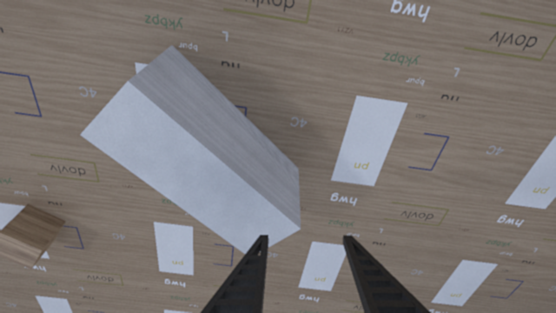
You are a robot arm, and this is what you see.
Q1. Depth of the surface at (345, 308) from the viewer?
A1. 0.368 m

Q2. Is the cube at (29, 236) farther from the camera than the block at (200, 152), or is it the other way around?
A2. the cube

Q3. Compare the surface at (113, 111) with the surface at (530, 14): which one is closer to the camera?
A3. the surface at (113, 111)

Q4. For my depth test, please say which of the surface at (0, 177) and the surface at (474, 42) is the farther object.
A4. the surface at (0, 177)

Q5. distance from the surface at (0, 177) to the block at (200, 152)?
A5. 0.227 m

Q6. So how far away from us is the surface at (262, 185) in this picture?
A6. 0.193 m

